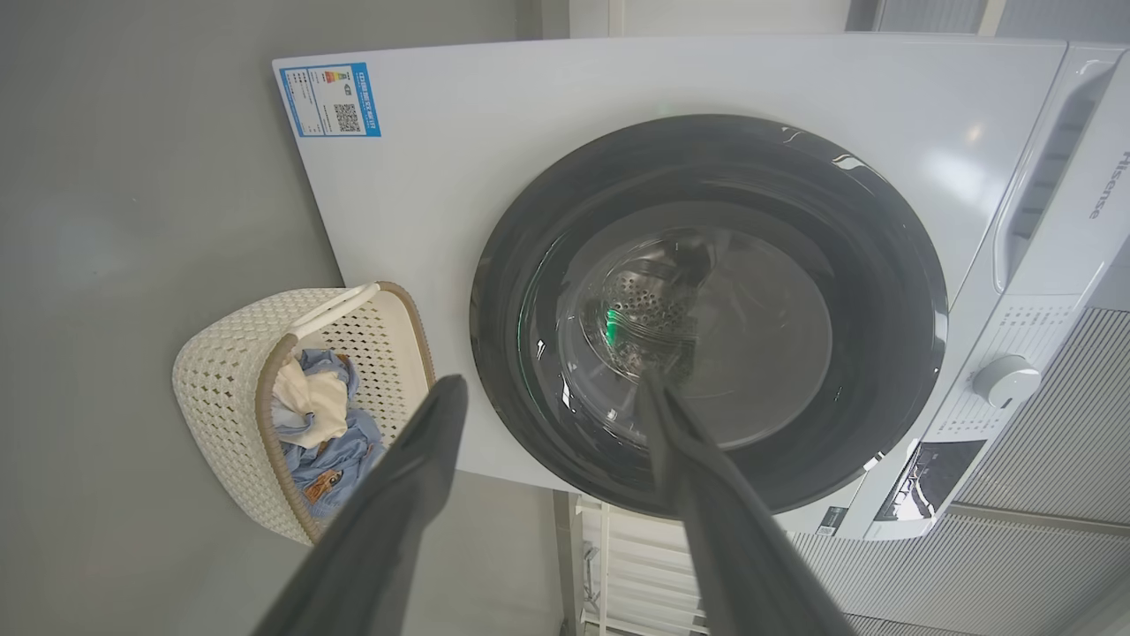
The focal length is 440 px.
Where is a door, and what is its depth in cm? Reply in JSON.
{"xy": [883, 291], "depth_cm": 36.7}
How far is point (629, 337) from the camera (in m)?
0.543
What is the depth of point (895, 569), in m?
1.617
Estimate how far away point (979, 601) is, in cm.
158.7
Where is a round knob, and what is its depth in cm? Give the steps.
Pixel: (1006, 381)
Edge pixels: (987, 401), (1026, 360)
Size in the image = √((1026 - 987)² + (401 - 360)²) = 57 px
Actual size ≈ 5.0 cm
Depth = focal length × actual size / size in the image = 440 × 5.0 / 57 = 38.6 cm
